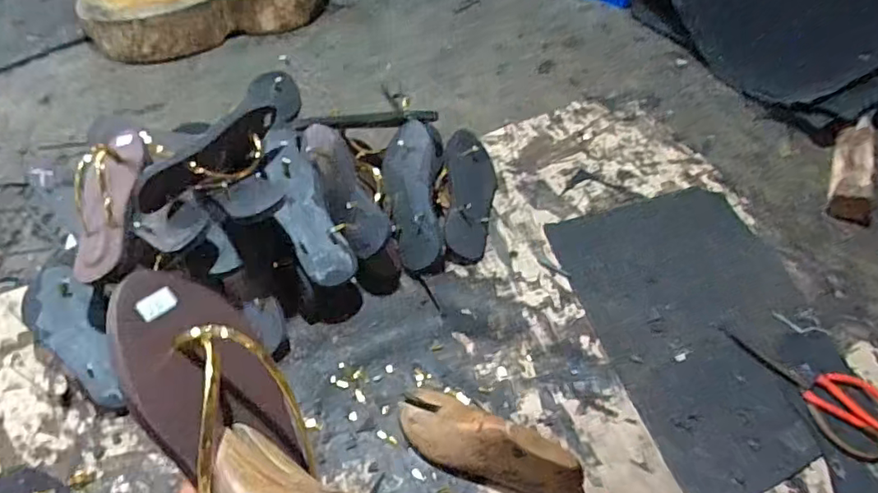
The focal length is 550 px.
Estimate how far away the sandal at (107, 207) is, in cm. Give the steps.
Opposite edges: (123, 133), (88, 284)
Actual span ≈ 20.2 cm
Apparent span = √((123 − 88)² + (284 − 133)²) = 155 px
Depth = focal length × actual span / apparent span = 550 × 20.2 / 155 = 71.7 cm
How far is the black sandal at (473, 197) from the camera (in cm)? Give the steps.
Opposite edges: (469, 130), (469, 264)
Actual span ≈ 21.1 cm
Apparent span = 264 − 130 = 134 px
Depth = focal length × actual span / apparent span = 550 × 21.1 / 134 = 86.6 cm
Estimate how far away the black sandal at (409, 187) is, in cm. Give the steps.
Opposite edges: (411, 118), (414, 273)
Actual span ≈ 23.7 cm
Apparent span = √((414 − 411)² + (273 − 118)²) = 155 px
Depth = focal length × actual span / apparent span = 550 × 23.7 / 155 = 84.1 cm
